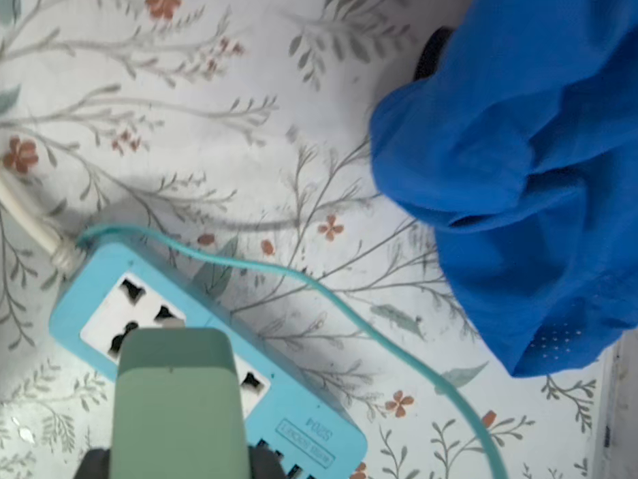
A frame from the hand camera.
farther from camera: the surface at (175,394) or the surface at (164,53)? Answer: The surface at (164,53).
farther from camera: the surface at (474,206) or the surface at (613,465)? Answer: The surface at (613,465).
farther from camera: the surface at (518,424) or the surface at (261,3)? Answer: The surface at (518,424).
What's the camera's distance to the surface at (293,290), in mm? Answer: About 243 millimetres.
